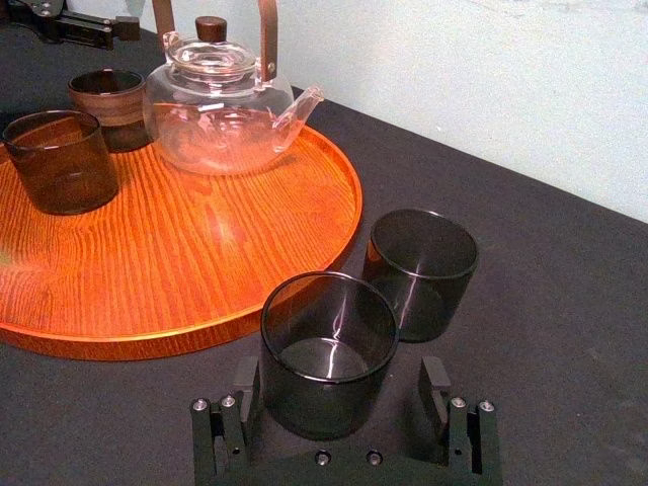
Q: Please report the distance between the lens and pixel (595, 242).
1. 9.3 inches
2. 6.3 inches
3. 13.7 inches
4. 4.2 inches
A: 3.
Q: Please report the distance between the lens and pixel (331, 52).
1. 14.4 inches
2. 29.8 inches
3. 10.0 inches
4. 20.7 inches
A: 4.
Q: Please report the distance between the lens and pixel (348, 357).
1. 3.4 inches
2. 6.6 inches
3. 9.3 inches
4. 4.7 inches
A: 3.
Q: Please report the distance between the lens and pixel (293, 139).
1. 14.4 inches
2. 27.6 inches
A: 1.
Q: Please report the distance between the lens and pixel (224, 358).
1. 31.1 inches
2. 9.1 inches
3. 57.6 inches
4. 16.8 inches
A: 2.
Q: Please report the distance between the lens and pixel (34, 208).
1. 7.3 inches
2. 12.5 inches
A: 2.
